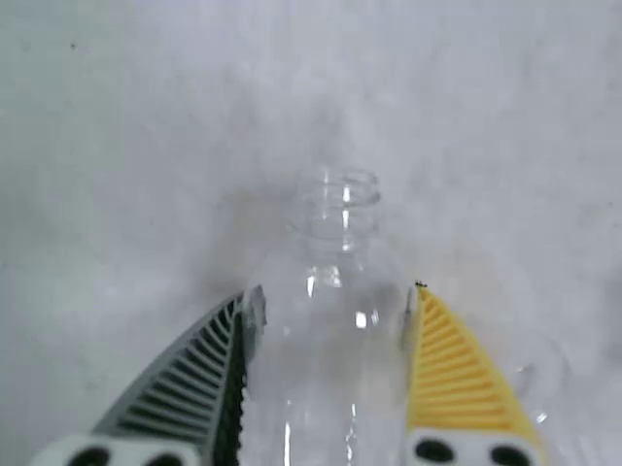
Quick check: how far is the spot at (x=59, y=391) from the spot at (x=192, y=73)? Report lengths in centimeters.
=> About 11.0 cm apart.
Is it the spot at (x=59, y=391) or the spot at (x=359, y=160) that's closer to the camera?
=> That would be the spot at (x=359, y=160).
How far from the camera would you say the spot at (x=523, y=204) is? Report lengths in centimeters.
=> Approximately 12.2 cm.
